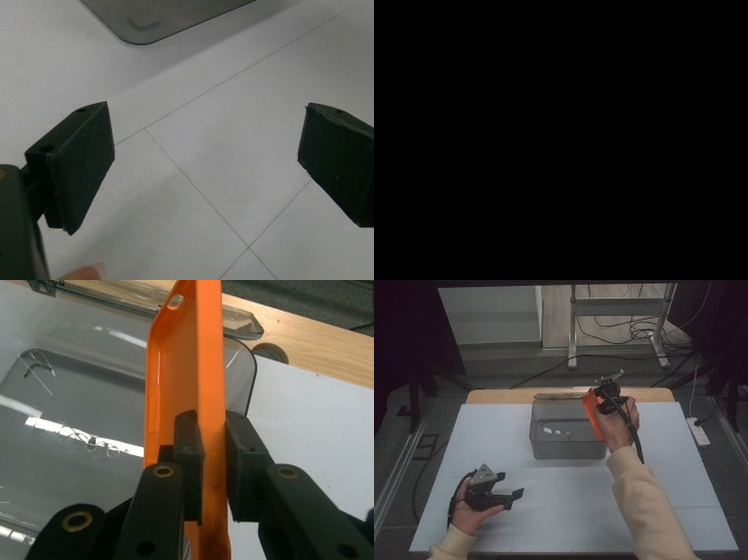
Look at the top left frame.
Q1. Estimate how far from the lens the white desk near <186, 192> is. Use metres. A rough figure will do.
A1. Around 0.14 m

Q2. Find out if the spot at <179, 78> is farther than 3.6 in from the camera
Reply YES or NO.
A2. YES

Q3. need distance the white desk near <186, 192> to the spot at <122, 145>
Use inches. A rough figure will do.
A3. Around 2 in

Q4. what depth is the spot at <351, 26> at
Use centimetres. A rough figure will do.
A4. Around 27 cm

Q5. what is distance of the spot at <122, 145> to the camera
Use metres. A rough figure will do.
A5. Around 0.16 m

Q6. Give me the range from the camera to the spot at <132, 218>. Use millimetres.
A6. Around 133 mm

